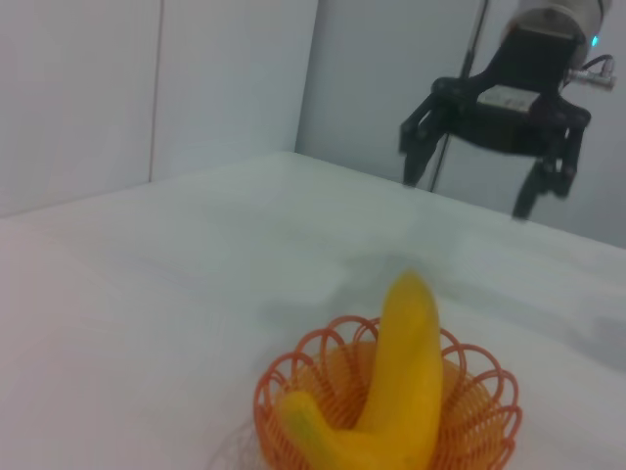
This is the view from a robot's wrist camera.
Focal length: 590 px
measured depth of pixel (482, 377) (meters): 0.37
measured depth of pixel (203, 103) (meters): 0.83
measured depth of pixel (499, 373) (meters): 0.37
measured depth of pixel (293, 258) (meters): 0.63
measured depth of pixel (598, 290) (meters): 0.71
measured depth of pixel (209, 261) (meters): 0.58
